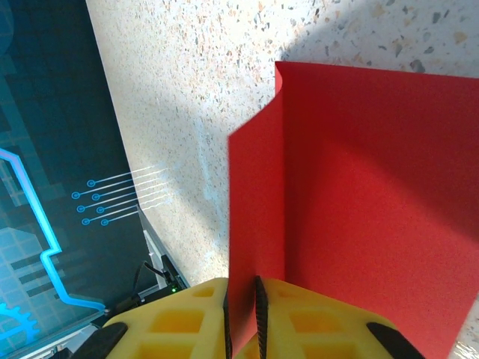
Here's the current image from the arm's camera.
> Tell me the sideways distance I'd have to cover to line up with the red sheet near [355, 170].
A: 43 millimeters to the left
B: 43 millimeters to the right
B: 43 millimeters to the right
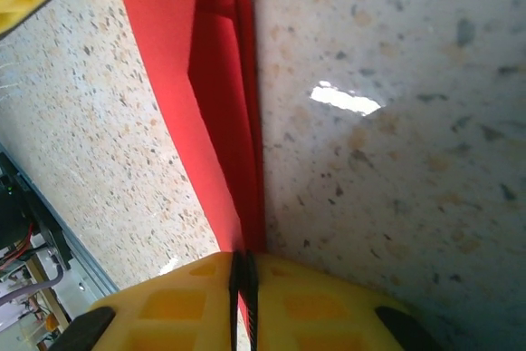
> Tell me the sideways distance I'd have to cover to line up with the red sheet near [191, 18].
11 millimeters to the left
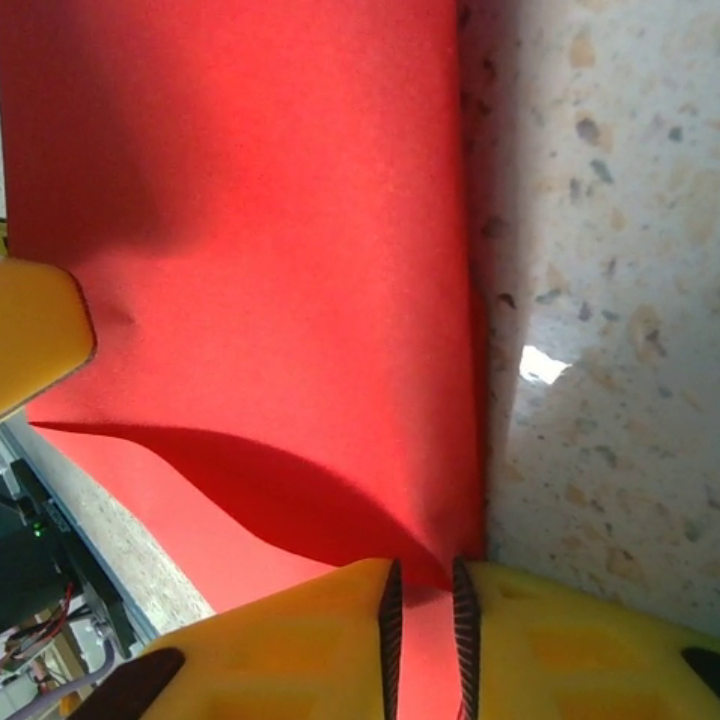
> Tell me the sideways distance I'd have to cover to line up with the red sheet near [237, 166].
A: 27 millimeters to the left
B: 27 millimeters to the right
A: 27 millimeters to the left
